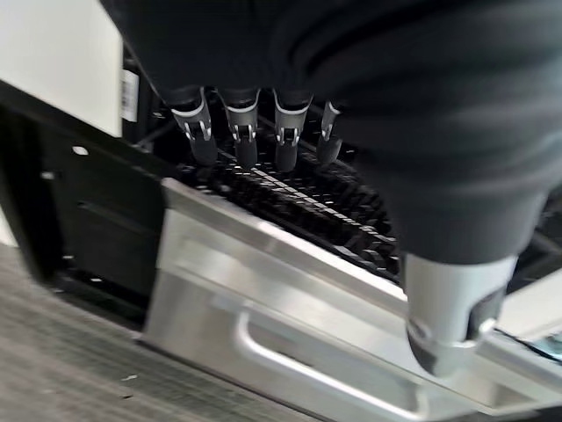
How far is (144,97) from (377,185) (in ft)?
1.07

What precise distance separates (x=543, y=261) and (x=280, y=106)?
14.88 inches

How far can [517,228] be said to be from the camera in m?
0.06

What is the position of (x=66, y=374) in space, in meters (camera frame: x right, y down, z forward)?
(-0.421, 0.282, 0.520)

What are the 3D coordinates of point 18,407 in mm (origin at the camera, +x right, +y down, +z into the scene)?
(-467, 316, 463)

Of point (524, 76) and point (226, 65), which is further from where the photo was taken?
point (226, 65)

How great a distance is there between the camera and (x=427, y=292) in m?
0.07

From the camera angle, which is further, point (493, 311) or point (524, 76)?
point (493, 311)

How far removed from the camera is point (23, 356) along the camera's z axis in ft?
1.67

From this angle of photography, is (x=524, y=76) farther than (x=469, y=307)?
No

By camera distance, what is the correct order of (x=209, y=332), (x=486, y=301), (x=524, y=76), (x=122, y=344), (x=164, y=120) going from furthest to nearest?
1. (x=122, y=344)
2. (x=164, y=120)
3. (x=209, y=332)
4. (x=486, y=301)
5. (x=524, y=76)

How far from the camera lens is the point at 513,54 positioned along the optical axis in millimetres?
42

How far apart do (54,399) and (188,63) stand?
26.67 inches

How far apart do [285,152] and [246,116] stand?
3.8cm

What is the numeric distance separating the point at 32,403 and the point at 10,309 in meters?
0.20

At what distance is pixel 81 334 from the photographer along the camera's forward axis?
567 millimetres

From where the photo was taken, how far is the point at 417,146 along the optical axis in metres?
0.06

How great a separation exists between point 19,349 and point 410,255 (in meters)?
0.73

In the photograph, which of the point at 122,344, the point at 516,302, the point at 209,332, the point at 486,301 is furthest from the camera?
the point at 122,344

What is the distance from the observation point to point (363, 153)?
6.2cm

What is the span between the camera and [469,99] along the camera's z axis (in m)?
0.05

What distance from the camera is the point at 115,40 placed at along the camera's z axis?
0.27 metres

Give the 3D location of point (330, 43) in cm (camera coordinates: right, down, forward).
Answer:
(0.9, -3.5, 5.2)
